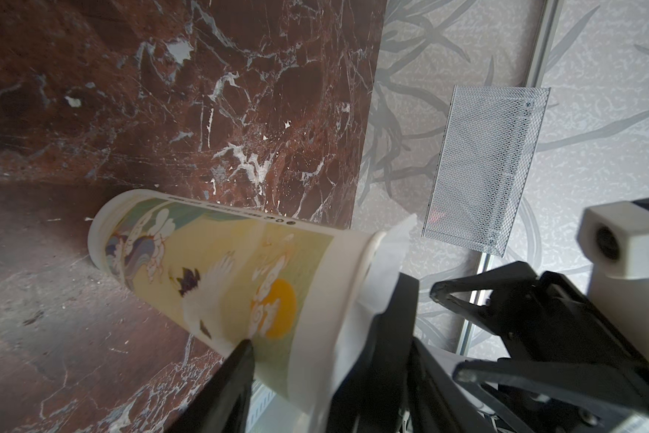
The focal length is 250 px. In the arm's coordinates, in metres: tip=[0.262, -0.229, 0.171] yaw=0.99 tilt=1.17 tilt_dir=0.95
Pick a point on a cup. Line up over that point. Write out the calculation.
Cup: at (208, 272)
Going straight down, the gripper lands at: (150, 276)
Offset right in the picture ≈ 0.001 m
Offset up in the picture ≈ 0.016 m
Picture right, in the arm's axes = (cos(yaw), sin(yaw)) = (cos(0.99), sin(0.99)) = (0.549, 0.836)
Picture up, in the arm's axes = (-sin(yaw), cos(yaw)) = (-0.836, 0.549)
Move = offset right × picture right + offset up × picture up = 0.001 × (0.549, 0.836) + 0.016 × (-0.836, 0.549) = (-0.013, 0.010) m
Target = tip + move = (0.262, -0.229) + (-0.013, 0.010) = (0.249, -0.219) m
Length of the move = √((-0.013)² + 0.010²) = 0.016 m
Already lined up (within 0.02 m)? 0.016 < 0.02, so yes
